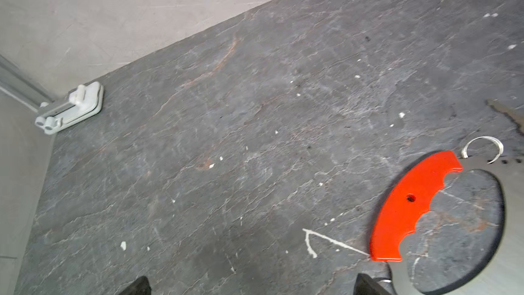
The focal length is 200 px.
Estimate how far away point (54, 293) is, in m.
0.23
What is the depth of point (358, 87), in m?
0.24
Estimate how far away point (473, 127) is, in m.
0.19
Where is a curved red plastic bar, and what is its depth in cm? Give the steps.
Location: (410, 197)
Opposite edges: (373, 260), (447, 150)
Apparent size = sqrt((447 - 373)^2 + (260 - 150)^2) = 133 px
Actual size: about 12.0 cm
Depth = focal length * actual size / apparent size = 200 * 12.0 / 133 = 18.0 cm
